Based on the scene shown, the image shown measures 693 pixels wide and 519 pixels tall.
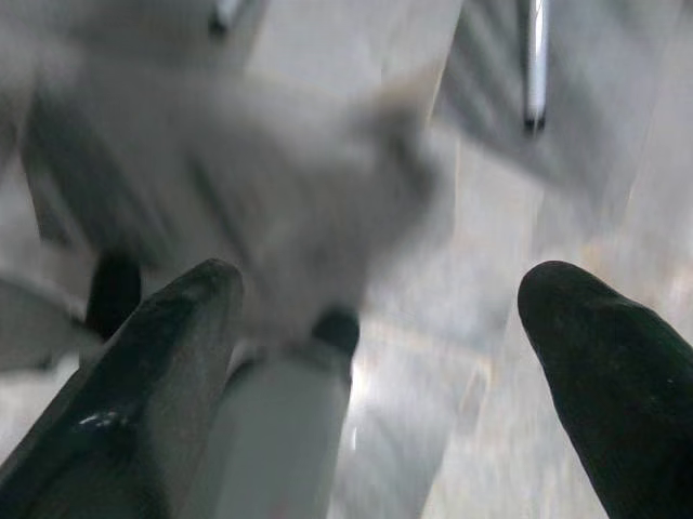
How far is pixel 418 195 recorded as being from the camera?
2.079 feet

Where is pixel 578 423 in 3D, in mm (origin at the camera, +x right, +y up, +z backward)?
(42, -30, -78)

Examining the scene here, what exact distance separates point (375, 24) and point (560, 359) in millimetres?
675

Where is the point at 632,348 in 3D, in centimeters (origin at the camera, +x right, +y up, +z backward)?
(4.3, -1.4, -6.5)

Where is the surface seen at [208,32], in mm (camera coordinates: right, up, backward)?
(-202, 331, -656)

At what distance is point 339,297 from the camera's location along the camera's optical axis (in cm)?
63.3

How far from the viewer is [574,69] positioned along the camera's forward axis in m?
0.648

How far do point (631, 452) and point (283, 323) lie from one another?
587mm

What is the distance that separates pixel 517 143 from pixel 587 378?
632mm

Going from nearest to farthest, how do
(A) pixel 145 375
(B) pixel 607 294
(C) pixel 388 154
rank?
(A) pixel 145 375
(B) pixel 607 294
(C) pixel 388 154

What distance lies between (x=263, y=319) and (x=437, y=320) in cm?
24.9

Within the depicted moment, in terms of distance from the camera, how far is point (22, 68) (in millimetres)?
655

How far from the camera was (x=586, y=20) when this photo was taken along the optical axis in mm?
652

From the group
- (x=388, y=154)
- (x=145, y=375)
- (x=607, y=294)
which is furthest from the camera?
(x=388, y=154)

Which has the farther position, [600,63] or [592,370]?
[600,63]

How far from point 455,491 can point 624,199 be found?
48.8 centimetres

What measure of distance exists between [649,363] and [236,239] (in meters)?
0.609

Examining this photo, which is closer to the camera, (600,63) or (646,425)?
(646,425)

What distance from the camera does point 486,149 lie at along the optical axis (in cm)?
63.9

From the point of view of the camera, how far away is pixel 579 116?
64.6 centimetres

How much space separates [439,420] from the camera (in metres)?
0.627

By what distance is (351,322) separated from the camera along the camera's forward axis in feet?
2.062
